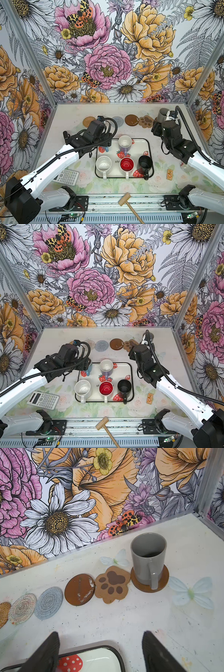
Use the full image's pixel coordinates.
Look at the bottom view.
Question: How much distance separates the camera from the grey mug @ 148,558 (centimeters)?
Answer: Around 27.7 cm

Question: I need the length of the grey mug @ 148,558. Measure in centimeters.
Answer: Around 13.4 cm

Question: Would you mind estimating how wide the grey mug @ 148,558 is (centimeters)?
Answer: Around 7.4 cm

